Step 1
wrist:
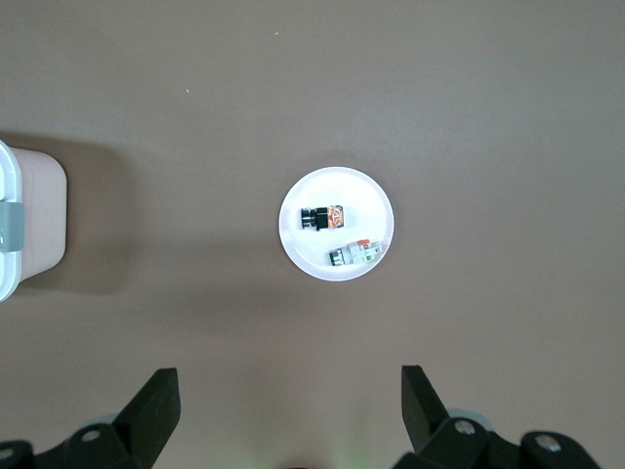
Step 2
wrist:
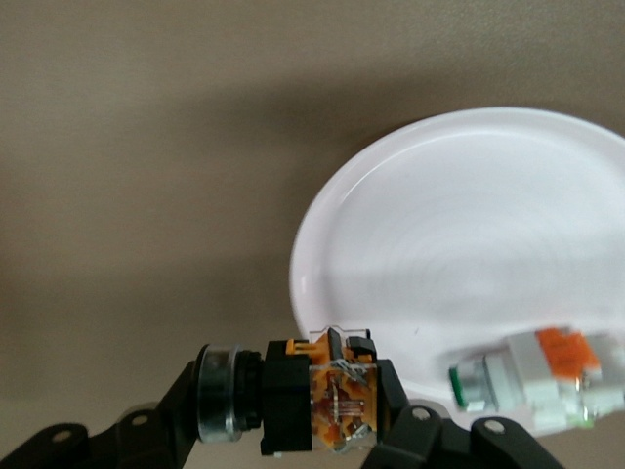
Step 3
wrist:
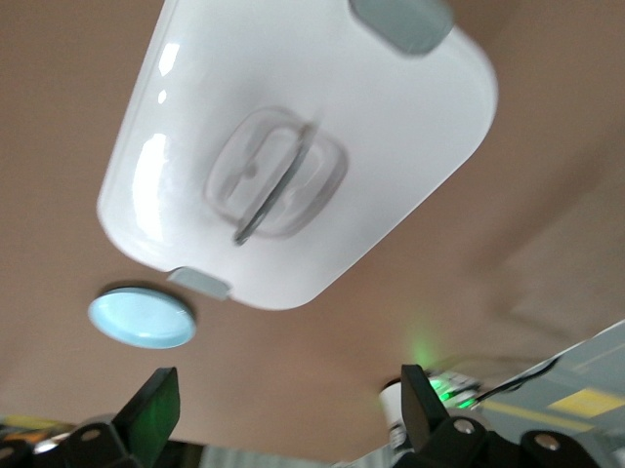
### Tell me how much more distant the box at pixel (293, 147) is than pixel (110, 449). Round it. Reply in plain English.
Something like 0.20 meters.

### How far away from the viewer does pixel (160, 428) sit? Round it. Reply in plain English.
Close to 0.13 meters.

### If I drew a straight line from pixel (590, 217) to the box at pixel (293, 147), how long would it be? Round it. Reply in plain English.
About 0.48 meters apart.

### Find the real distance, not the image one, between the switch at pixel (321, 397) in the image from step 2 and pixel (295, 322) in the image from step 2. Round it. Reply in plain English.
The distance is about 0.11 meters.

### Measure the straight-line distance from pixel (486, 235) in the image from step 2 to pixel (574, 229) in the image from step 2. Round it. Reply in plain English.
Roughly 0.04 meters in a straight line.

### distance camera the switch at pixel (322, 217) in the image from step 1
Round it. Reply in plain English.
Close to 0.62 meters.

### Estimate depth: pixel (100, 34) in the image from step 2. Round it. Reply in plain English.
The depth is 0.19 meters.

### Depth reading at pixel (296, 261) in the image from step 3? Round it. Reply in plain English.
Pixel (296, 261) in the image from step 3 sits about 0.39 meters away.

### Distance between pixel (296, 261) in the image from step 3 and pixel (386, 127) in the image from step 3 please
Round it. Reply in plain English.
The distance is about 0.17 meters.

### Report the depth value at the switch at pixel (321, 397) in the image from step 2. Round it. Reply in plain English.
I'd estimate 0.13 meters.

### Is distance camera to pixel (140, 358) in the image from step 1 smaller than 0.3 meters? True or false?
False

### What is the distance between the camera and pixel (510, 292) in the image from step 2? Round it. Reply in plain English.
Around 0.20 meters.

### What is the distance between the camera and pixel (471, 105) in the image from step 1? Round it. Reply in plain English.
I'd say 0.59 meters.

